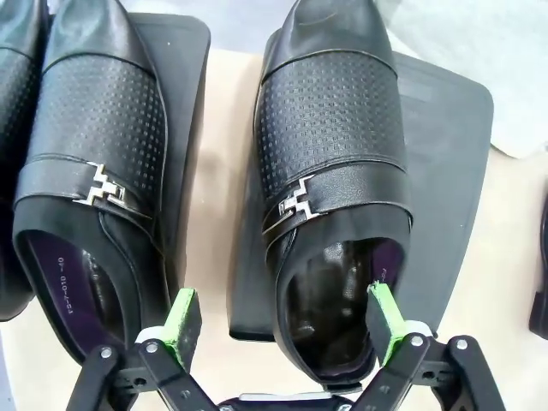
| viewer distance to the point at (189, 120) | 205 mm |
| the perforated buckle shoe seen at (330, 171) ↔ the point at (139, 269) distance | 118 mm |
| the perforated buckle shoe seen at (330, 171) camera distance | 155 mm |
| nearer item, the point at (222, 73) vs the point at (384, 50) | The point at (384, 50) |
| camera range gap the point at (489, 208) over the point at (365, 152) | 194 mm |
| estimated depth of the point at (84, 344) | 166 mm |
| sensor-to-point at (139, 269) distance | 164 mm |
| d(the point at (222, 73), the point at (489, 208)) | 382 mm |
